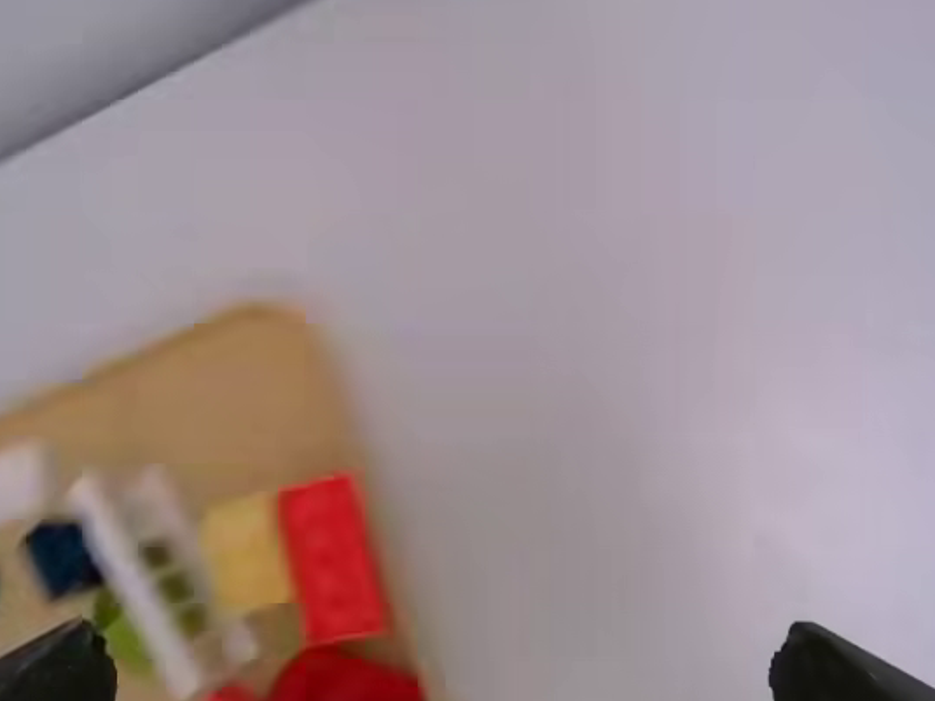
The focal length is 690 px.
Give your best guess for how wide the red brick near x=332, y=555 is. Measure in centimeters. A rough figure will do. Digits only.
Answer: 3
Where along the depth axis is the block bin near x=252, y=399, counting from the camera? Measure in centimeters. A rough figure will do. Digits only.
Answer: 30
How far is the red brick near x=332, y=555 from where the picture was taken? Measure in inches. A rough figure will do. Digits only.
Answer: 11
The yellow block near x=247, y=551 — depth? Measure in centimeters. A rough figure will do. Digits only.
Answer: 28
